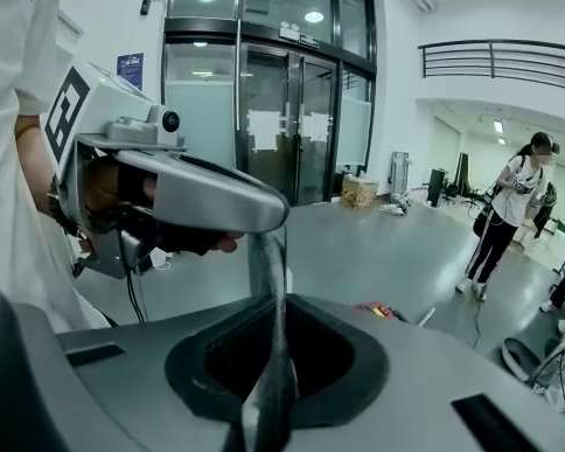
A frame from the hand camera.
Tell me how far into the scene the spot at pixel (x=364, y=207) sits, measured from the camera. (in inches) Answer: 126.7in
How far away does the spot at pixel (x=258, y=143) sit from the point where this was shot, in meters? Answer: 2.335m
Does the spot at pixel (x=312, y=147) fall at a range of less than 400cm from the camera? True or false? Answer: True
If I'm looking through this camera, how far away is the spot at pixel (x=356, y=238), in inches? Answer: 88.3in
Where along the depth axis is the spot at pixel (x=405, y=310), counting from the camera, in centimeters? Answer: 125.4cm
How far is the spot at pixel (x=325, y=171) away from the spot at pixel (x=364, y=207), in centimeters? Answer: 105.2cm
